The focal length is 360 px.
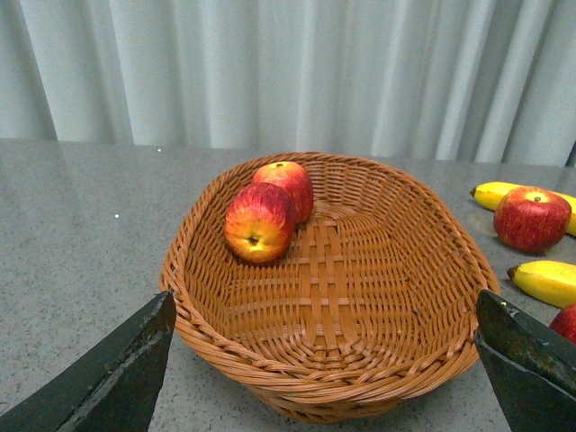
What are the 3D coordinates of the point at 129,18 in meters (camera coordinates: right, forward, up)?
(-0.259, 0.580, 0.331)

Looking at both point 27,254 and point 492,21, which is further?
point 492,21

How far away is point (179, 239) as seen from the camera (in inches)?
11.16

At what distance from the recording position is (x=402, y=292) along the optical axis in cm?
31.5

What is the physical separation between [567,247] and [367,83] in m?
0.391

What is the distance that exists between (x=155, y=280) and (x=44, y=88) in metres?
0.532

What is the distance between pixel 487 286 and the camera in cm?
23.8

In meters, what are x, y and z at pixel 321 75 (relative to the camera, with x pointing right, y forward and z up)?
(0.058, 0.611, 0.250)

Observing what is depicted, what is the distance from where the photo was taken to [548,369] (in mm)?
74

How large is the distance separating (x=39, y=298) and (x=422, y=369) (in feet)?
1.047

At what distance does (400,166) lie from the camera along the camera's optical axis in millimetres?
629

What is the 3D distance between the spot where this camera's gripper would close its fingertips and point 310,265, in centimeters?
25.0

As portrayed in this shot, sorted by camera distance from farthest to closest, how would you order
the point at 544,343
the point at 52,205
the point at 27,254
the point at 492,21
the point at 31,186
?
the point at 492,21 → the point at 31,186 → the point at 52,205 → the point at 27,254 → the point at 544,343

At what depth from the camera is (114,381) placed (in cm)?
7.0

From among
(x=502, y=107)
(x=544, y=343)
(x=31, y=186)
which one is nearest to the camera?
(x=544, y=343)

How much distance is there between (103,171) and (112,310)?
0.335m

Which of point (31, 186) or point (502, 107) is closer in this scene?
point (31, 186)

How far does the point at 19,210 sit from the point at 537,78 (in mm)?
816

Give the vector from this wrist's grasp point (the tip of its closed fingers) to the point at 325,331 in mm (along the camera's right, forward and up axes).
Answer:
(19, 168, -61)

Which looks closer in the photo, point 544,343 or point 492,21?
point 544,343

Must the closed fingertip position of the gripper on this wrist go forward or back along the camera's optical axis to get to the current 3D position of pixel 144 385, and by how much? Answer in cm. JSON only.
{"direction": "back", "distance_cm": 1.9}

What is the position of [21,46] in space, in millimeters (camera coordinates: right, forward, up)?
(-470, 629, 309)

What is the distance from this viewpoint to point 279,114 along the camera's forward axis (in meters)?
0.665

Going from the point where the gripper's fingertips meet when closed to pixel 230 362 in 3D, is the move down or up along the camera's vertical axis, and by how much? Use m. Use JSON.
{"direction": "down", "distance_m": 0.051}

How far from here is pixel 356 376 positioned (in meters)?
0.180

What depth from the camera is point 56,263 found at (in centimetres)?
36.0

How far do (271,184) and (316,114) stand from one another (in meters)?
0.340
